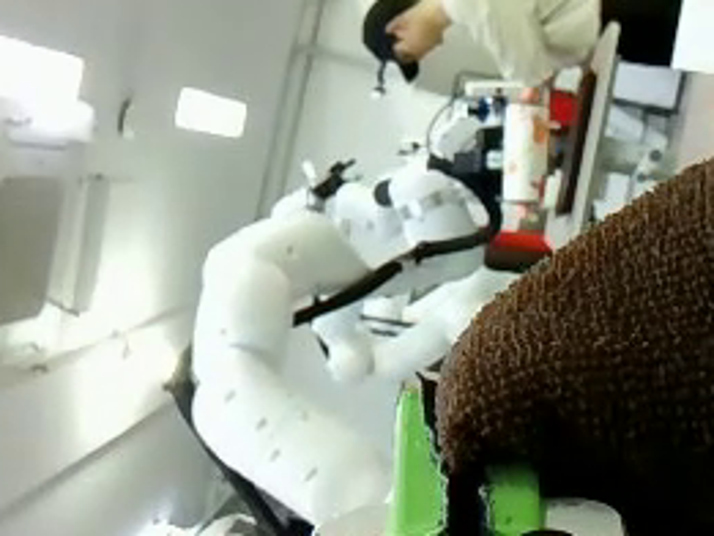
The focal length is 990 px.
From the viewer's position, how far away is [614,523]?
11.2 centimetres

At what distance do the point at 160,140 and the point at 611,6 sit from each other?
2.343 m

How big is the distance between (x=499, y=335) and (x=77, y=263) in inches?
145.33

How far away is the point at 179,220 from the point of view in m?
4.594

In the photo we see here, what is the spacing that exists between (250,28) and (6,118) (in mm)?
2210

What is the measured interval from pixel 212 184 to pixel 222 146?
0.650ft

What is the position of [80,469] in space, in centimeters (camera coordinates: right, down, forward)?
(-116.1, 85.8, 407.0)

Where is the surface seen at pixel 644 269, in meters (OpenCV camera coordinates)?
(0.035, 0.001, 0.118)

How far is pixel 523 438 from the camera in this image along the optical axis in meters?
0.120

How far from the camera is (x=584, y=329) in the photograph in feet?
0.390

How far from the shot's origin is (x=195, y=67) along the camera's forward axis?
4.360 m

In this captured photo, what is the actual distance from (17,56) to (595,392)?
309.3cm

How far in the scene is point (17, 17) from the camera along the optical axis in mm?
2887

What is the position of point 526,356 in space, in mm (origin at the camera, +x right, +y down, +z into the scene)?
(21, 11, 121)

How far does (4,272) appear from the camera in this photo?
10.382 ft

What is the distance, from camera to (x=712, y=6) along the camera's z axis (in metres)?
0.725

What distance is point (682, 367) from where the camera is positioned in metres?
0.113
